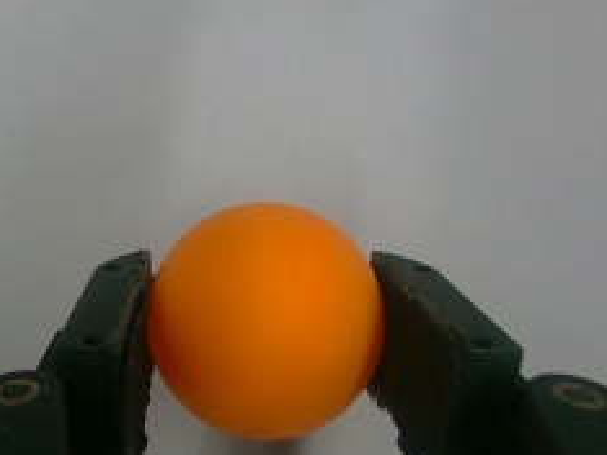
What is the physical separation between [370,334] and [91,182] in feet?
0.33

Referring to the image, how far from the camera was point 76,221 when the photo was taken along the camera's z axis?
148 millimetres

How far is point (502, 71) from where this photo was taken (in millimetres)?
165

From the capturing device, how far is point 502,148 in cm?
16.1

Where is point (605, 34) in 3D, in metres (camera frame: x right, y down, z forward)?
(0.080, -0.051, 0.168)

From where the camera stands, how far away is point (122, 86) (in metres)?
0.16

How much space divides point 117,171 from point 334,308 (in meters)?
0.10

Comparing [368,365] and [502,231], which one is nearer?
[368,365]

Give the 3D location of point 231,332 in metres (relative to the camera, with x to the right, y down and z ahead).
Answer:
(-0.010, 0.014, 0.073)

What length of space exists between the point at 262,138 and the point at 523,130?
6.9cm

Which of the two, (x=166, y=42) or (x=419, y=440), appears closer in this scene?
(x=419, y=440)

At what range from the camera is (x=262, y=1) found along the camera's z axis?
16.4 cm

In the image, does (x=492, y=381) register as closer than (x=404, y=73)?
Yes

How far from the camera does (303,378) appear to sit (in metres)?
0.07

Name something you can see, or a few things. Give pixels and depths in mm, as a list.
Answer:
- ball (264, 321): 74 mm

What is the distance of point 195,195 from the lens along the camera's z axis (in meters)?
0.15

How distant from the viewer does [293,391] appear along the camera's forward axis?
7.5cm
